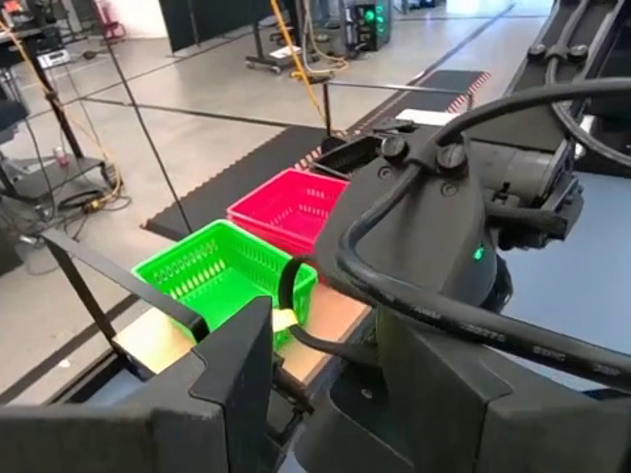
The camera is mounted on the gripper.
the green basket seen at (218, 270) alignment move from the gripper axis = 4 inches to the left, then 5 inches down.
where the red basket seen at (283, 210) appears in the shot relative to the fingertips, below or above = Above.
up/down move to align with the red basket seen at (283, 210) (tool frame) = 3 inches down.
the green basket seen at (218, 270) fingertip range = 15 inches.
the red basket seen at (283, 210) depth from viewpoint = 20 inches.
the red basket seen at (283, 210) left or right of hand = Left.
